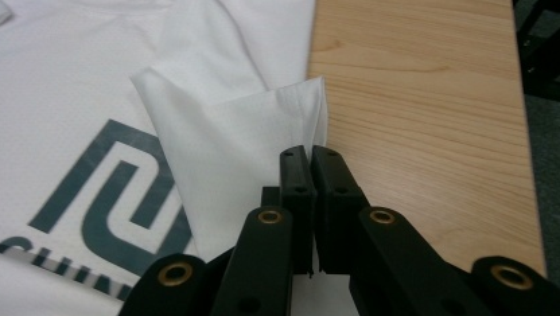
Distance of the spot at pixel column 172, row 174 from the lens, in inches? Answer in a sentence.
The depth of the spot at pixel column 172, row 174 is 5.0 inches.

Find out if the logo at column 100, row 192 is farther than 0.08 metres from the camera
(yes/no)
yes

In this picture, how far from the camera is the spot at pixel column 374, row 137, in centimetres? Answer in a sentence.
The distance from the camera to the spot at pixel column 374, row 137 is 15.0 centimetres.

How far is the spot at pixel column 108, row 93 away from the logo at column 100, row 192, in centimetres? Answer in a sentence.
The direct distance between the spot at pixel column 108, row 93 and the logo at column 100, row 192 works out to 5.6 centimetres.

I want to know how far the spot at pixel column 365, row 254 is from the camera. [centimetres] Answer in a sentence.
The spot at pixel column 365, row 254 sits 6.7 centimetres from the camera.

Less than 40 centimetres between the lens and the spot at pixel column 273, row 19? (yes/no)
yes

